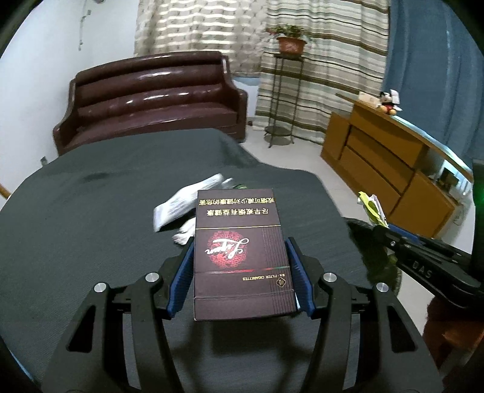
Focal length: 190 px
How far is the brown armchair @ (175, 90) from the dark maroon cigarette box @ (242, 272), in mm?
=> Just about 2087 mm.
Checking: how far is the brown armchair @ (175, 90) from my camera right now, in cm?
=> The depth is 167.7 cm.
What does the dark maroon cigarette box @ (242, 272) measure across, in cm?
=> The dark maroon cigarette box @ (242, 272): about 5.2 cm.
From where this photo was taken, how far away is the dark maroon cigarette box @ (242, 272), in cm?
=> 9.3 cm from the camera.
